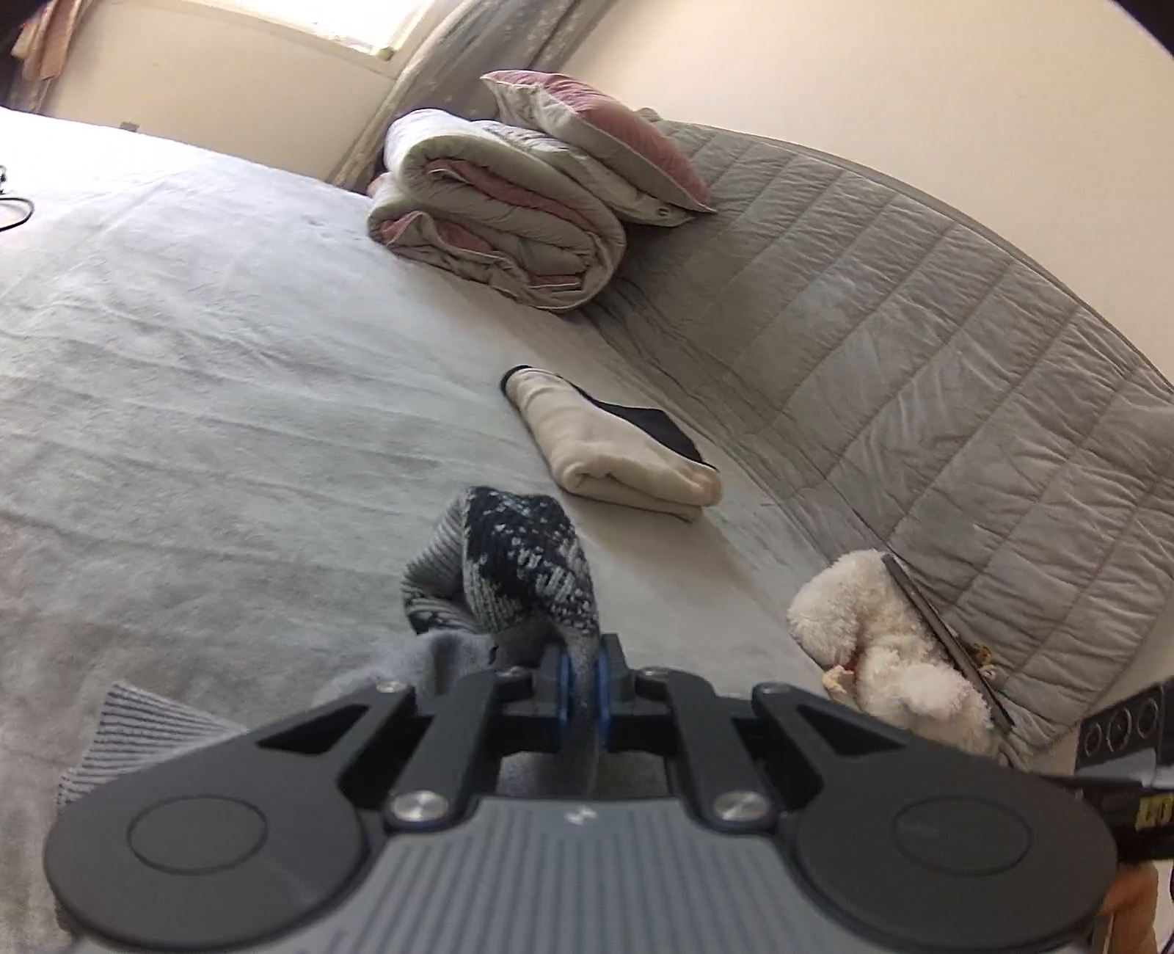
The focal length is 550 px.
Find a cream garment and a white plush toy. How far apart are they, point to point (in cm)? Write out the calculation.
Cream garment: at (605, 452), depth ≈ 48.9 cm
White plush toy: at (853, 621), depth ≈ 52.0 cm
Gap across the image ≈ 31.4 cm
Depth gap = 52.0 - 48.9 = 3.1 cm
Total distance = √(gap across the image² + depth gap²) = √(31.4² + 3.1²) = 31.6 cm
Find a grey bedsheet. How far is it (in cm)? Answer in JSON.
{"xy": [910, 385], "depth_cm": 72.5}
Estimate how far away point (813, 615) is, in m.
0.520
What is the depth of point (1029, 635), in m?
0.526
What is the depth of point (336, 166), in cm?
182.9
